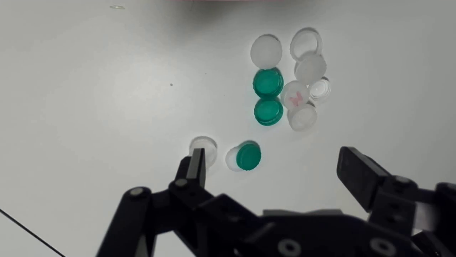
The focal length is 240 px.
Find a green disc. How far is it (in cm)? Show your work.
Pixel: (249, 154)
Opposite edges: (242, 169), (255, 144)
Apparent size = √((255 - 242)² + (169 - 144)²) = 28 px
Actual size ≈ 4.2 cm
Depth = focal length × actual size / apparent size = 240 × 4.2 / 28 = 36.0 cm
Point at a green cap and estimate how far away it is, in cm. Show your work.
Pixel: (268, 79)
Opposite edges: (253, 85), (283, 81)
Apparent size = √((283 - 253)² + (85 - 81)²) = 30 px
Actual size ≈ 4.0 cm
Depth = focal length × actual size / apparent size = 240 × 4.0 / 30 = 32.0 cm
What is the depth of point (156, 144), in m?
0.340
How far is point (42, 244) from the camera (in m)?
0.380
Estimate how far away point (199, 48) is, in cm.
29.4
